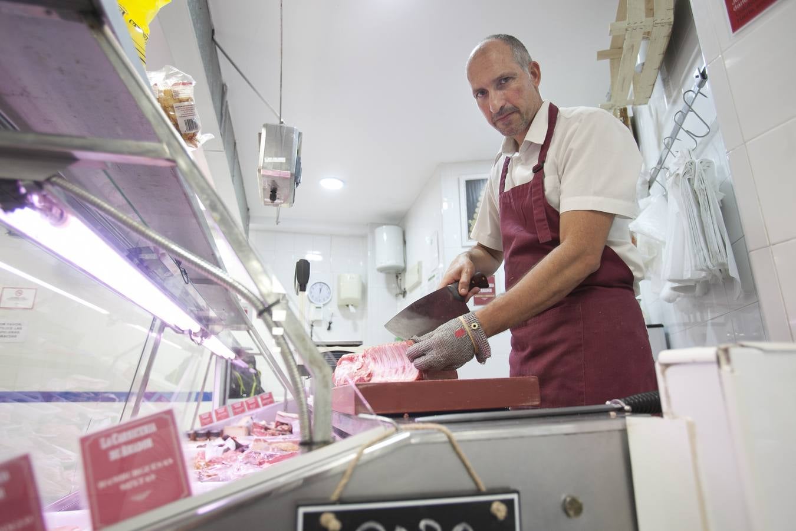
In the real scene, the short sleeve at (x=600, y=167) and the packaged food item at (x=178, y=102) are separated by 1.0 metres, point to point.
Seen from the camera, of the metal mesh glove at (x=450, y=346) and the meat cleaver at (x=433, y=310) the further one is the meat cleaver.
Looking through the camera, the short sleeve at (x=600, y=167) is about 1.4 metres away.
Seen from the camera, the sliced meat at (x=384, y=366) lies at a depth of 1.5 metres.
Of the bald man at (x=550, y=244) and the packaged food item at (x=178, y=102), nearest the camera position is the packaged food item.
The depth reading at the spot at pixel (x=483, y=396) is 1.0 metres.
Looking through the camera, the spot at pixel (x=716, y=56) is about 1.5 metres away.
